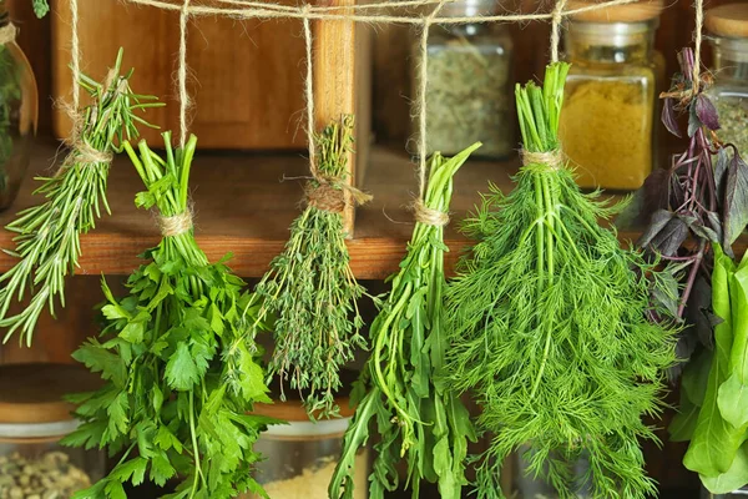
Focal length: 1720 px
Check whether the distance from the camera to the green herb bunch located at x=316, y=286 exceeds 2 meters.
Answer: no
Check whether the distance from the camera to the jar lid located at x=303, y=421 exceeds 3.3 meters.
Answer: no
Check whether the distance from the camera to point x=454, y=104 exceeds 2 meters.
Answer: no
Check whether the distance from the camera to point x=104, y=140 exceeds 2 meters.
Answer: no
